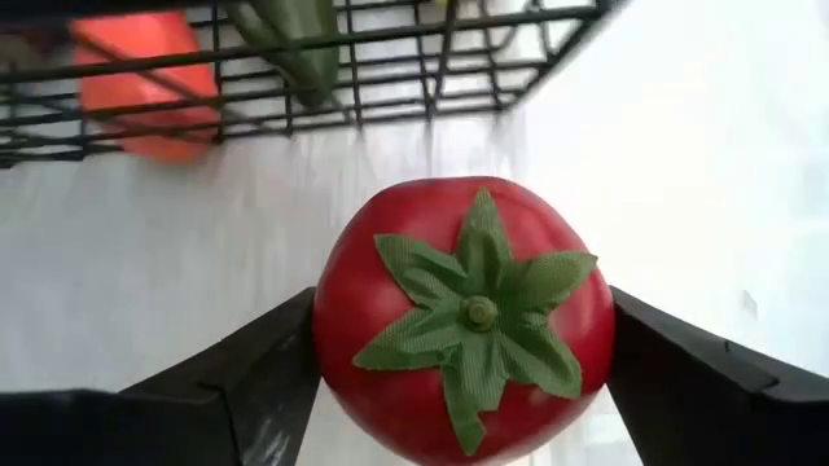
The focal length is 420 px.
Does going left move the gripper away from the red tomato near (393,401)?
no
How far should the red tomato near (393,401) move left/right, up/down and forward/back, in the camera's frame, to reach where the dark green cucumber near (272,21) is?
left: 4.9 centimeters; up: 10.9 centimeters; forward: 7.5 centimeters
